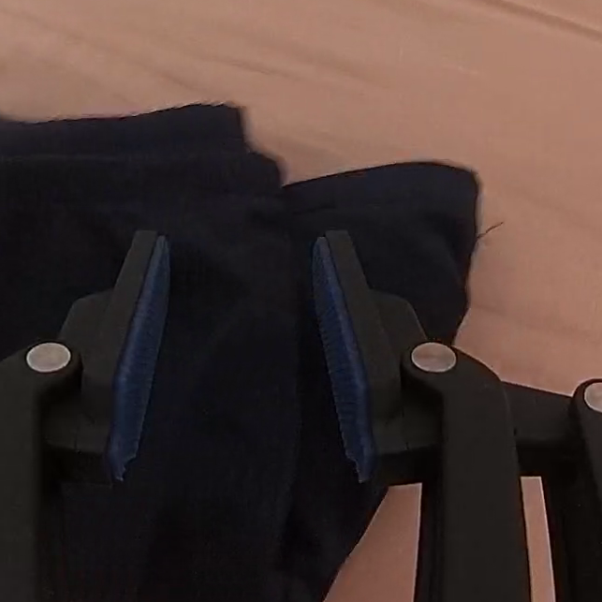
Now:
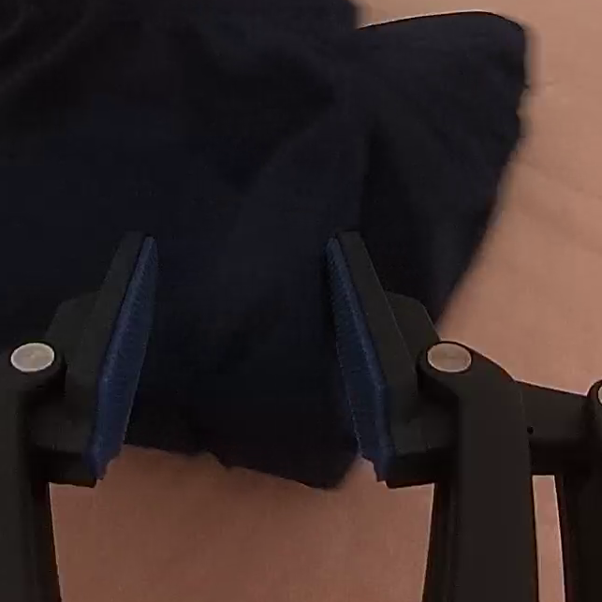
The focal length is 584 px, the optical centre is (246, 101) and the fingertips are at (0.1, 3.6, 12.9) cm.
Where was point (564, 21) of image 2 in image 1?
[523, 110]
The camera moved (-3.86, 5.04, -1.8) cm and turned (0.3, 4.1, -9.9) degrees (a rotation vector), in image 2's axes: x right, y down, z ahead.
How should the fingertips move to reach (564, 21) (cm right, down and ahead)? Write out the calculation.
Same point in image 1: (523, 110)
Lens distortion: too large to triangulate
Estimated depth ≈ 17.4 cm
Right of the camera ≈ 10.7 cm
Down from the camera ≈ -2.7 cm
From the fingertips = (right, down, depth) - fingertips = (10.7, -2.7, 17.4) - (0.1, 3.6, 12.9) = (10.6, -6.3, 4.5) cm
Between the fingers? no
